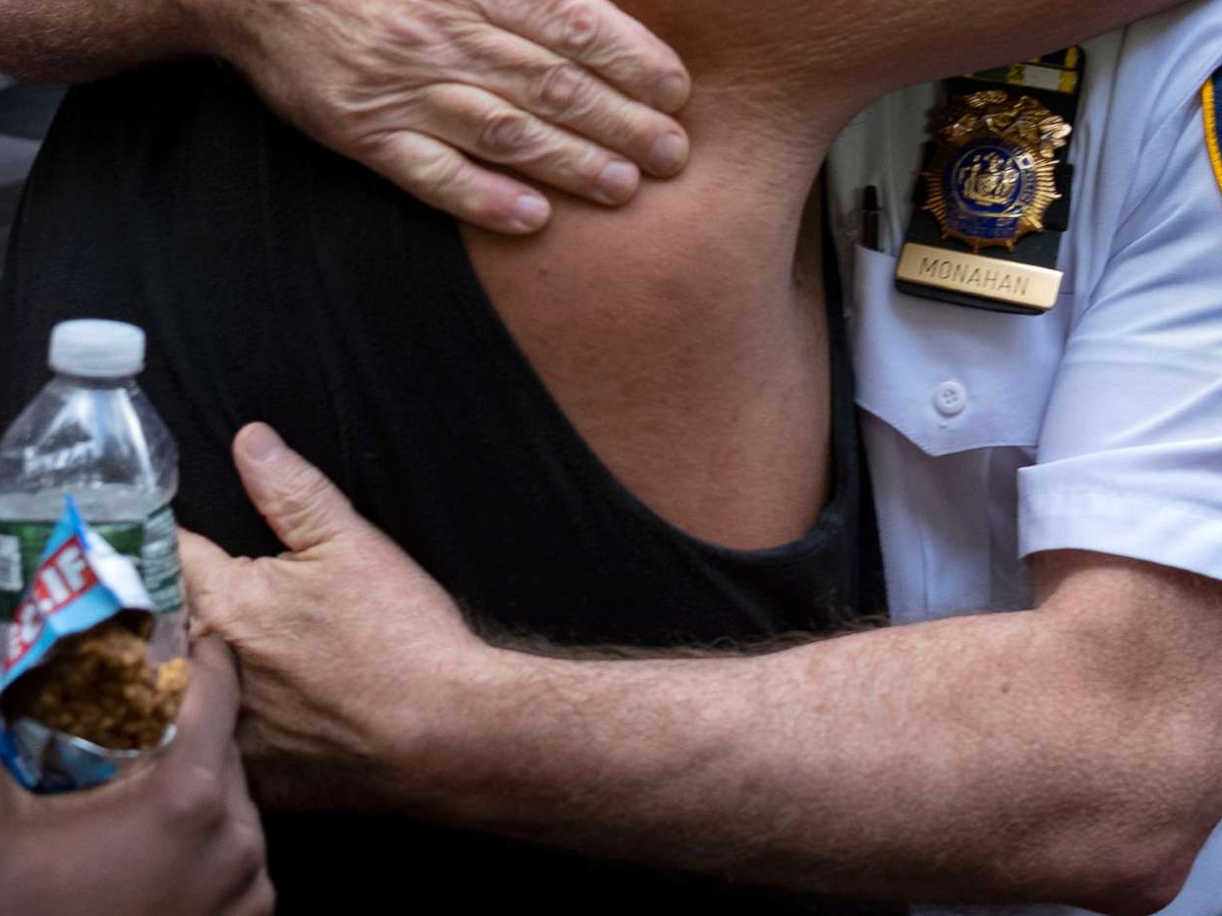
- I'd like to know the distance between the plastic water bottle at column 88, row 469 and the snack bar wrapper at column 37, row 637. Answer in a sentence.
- It's about 12.9 centimeters.
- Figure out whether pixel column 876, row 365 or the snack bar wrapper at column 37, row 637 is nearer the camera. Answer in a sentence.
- It's the snack bar wrapper at column 37, row 637.
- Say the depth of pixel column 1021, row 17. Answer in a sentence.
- I'd estimate 118.2 centimeters.
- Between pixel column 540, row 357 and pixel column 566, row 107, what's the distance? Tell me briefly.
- About 9.4 centimeters, straight-line.
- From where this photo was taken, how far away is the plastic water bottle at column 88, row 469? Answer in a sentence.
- That's 113.3 centimeters.
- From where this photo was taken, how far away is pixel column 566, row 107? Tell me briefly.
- About 113.8 centimeters from the camera.
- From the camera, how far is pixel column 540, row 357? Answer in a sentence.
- It's roughly 115.1 centimeters from the lens.
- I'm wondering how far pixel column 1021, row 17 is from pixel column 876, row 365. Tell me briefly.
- About 17.9 centimeters.
